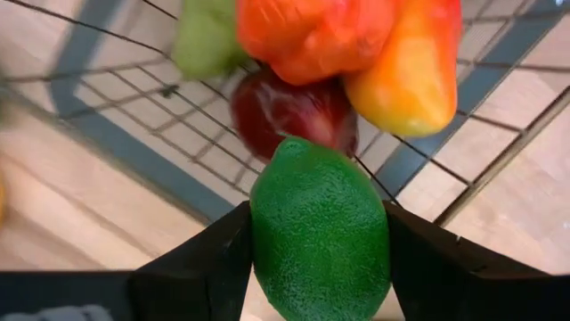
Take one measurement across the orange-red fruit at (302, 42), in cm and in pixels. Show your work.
Actual span ≈ 6.3 cm
Edges: (239, 42), (384, 42)
Span in the image = 384 - 239 = 145 px
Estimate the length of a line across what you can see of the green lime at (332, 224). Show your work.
Actual span ≈ 4.3 cm
Edges: (252, 227), (388, 223)
Span in the image = sqrt((388 - 252)^2 + (227 - 223)^2) = 136 px
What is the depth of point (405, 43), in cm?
13.5
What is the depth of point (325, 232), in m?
0.083
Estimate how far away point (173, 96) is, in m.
0.235
